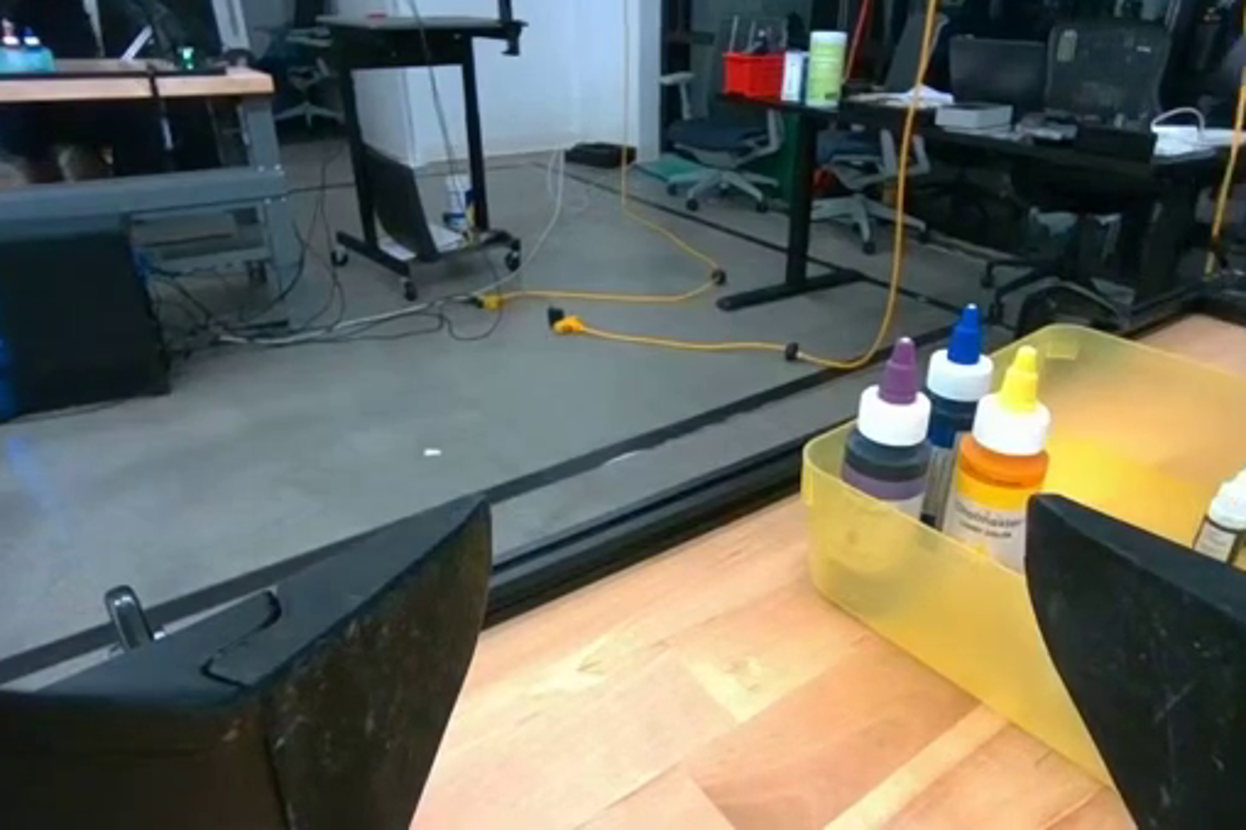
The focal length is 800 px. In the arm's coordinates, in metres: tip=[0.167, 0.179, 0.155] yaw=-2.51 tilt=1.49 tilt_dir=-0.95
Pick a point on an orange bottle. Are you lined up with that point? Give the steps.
Orange bottle: pixel (1002, 471)
Spot straight below the gripper: below the image
Offset right in the image ≈ 0.113 m
Offset up in the image ≈ 0.170 m
Image right, in the arm's axes = (cos(yaw), sin(yaw)) = (cos(-2.51), sin(-2.51)) = (-0.807, -0.590)
Image up, in the arm's axes = (-sin(yaw), cos(yaw)) = (0.590, -0.807)
Move = offset right * image right + offset up * image up = 0.113 * (-0.807, -0.590) + 0.170 * (0.590, -0.807) = (0.009, -0.204) m
New position = tip + move = (0.167, 0.179) + (0.009, -0.204) = (0.176, -0.025) m
Distance to move = sqrt(0.009^2 + (-0.204)^2) = 0.204 m
Lined up (within 0.02 m)? 0.204 >= 0.02, so no
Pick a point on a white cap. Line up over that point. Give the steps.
White cap: pixel (892, 424)
Spot straight below the gripper: below the image
Offset right in the image ≈ 0.072 m
Offset up in the image ≈ 0.185 m
Image right, in the arm's axes = (cos(yaw), sin(yaw)) = (cos(-2.51), sin(-2.51)) = (-0.807, -0.590)
Image up, in the arm's axes = (-sin(yaw), cos(yaw)) = (0.590, -0.807)
Move = offset right * image right + offset up * image up = 0.072 * (-0.807, -0.590) + 0.185 * (0.590, -0.807) = (0.051, -0.192) m
New position = tip + move = (0.167, 0.179) + (0.051, -0.192) = (0.218, -0.013) m
Distance to move = sqrt(0.051^2 + (-0.192)^2) = 0.199 m
Lined up already (within 0.02 m)? 0.199 >= 0.02, so no
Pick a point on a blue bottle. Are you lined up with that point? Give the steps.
Blue bottle: pixel (958, 388)
Spot straight below the gripper: below the image
Offset right in the image ≈ 0.109 m
Offset up in the image ≈ 0.222 m
Image right, in the arm's axes = (cos(yaw), sin(yaw)) = (cos(-2.51), sin(-2.51)) = (-0.807, -0.590)
Image up, in the arm's axes = (-sin(yaw), cos(yaw)) = (0.590, -0.807)
Move = offset right * image right + offset up * image up = 0.109 * (-0.807, -0.590) + 0.222 * (0.590, -0.807) = (0.043, -0.243) m
New position = tip + move = (0.167, 0.179) + (0.043, -0.243) = (0.210, -0.064) m
Distance to move = sqrt(0.043^2 + (-0.243)^2) = 0.247 m
Lined up (within 0.02 m)? 0.247 >= 0.02, so no
